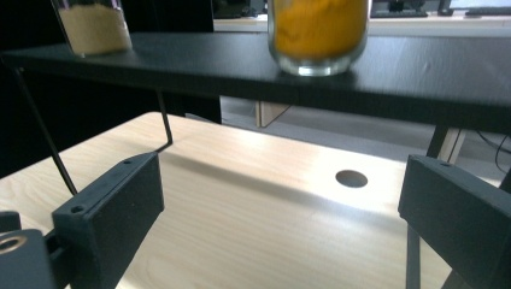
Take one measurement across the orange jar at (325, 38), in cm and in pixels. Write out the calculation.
True span ≈ 5.4 cm
Edge pixels: (269, 38), (365, 38)
Span in the image = 365 - 269 = 96 px
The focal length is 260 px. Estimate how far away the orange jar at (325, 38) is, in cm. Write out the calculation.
Distance from the camera = focal length * true span / span in the image = 260 * 5.4 / 96 = 14.6 cm
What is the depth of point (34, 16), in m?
0.611
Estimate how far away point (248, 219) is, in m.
0.313
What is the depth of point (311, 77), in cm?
15.0
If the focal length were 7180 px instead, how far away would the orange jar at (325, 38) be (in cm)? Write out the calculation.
Distance from the camera = focal length * true span / span in the image = 7180 * 5.4 / 96 = 403.9 cm
